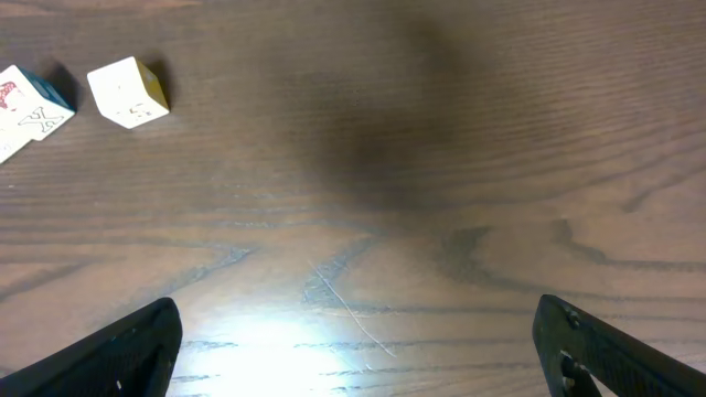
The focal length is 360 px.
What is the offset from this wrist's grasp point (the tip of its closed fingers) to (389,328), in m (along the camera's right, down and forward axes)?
(0.027, 0.052, 0.143)

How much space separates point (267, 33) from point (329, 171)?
111mm

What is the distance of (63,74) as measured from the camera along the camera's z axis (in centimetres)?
25.1

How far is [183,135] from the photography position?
248mm

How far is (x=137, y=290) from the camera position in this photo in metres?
0.236

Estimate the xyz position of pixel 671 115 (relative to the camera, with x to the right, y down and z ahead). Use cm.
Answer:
(23.5, -6.0, 25.9)

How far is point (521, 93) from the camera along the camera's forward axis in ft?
0.847

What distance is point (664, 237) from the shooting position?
0.249 m

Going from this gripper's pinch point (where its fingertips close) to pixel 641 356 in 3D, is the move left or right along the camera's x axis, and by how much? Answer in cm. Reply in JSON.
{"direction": "right", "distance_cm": 5.2}

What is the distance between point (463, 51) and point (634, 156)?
144mm

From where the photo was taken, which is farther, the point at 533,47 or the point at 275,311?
the point at 533,47

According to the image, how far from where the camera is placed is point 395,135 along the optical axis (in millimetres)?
252

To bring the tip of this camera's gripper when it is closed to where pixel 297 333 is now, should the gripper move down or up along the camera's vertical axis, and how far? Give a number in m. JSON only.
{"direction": "down", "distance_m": 0.055}

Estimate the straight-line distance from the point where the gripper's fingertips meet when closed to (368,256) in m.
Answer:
0.148

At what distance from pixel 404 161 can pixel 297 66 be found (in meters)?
0.102

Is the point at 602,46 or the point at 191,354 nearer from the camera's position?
the point at 191,354

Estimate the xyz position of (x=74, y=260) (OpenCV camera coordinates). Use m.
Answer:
(-0.184, 0.043, 0.237)

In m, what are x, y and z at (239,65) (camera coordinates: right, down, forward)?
(-0.078, -0.094, 0.255)

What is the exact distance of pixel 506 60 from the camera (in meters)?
0.261

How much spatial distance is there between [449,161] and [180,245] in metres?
0.193

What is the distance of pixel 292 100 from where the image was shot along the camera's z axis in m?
0.253

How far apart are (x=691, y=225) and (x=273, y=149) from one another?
11.76 inches

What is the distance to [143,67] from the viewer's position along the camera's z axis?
0.763 feet

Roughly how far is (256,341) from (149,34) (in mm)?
229

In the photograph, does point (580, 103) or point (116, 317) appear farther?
point (580, 103)
